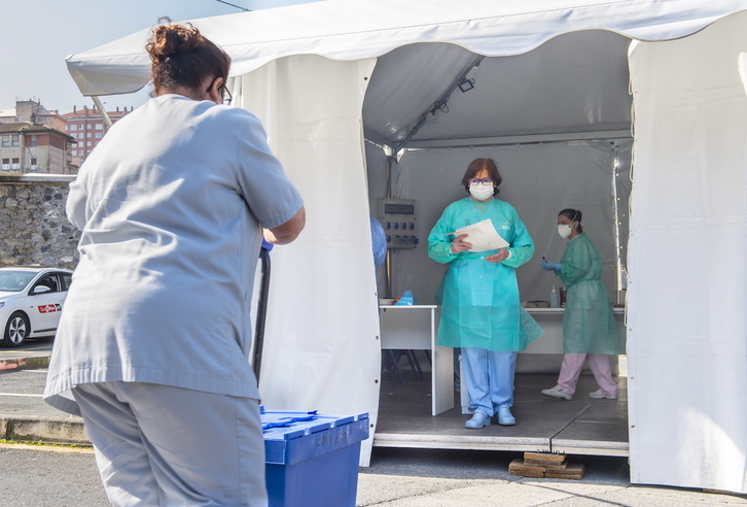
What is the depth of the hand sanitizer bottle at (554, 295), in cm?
782.8
